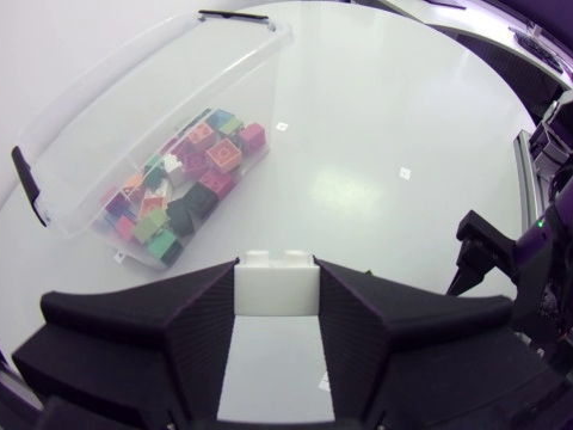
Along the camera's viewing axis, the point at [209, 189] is 0.286 m out.
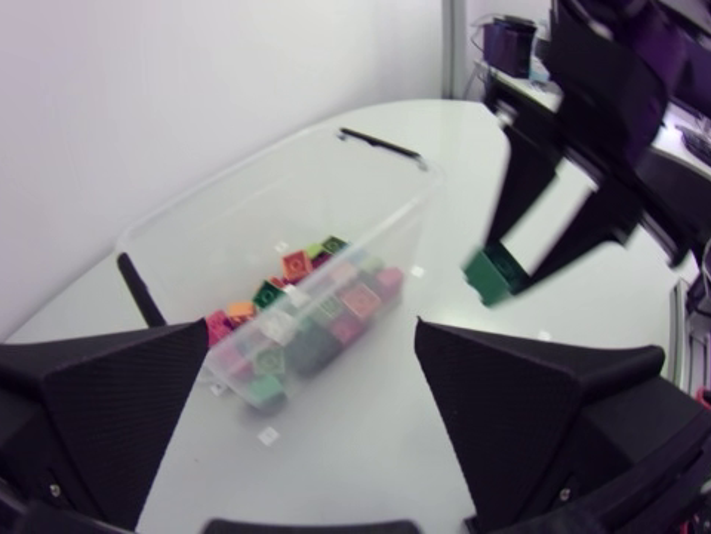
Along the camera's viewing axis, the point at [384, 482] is 0.275 m out.
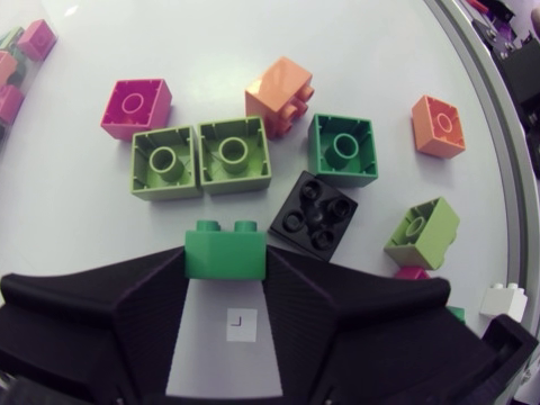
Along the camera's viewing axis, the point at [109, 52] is 0.147 m out.
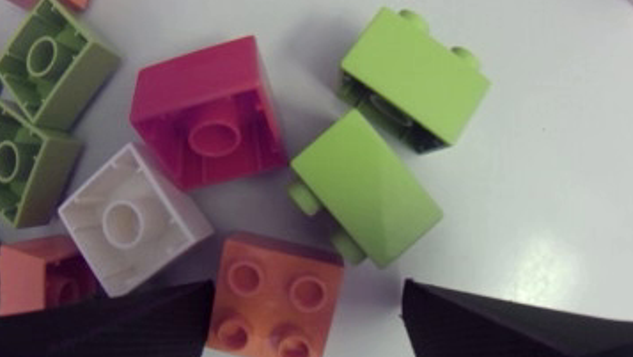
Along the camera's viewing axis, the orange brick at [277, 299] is 0.099 m out.
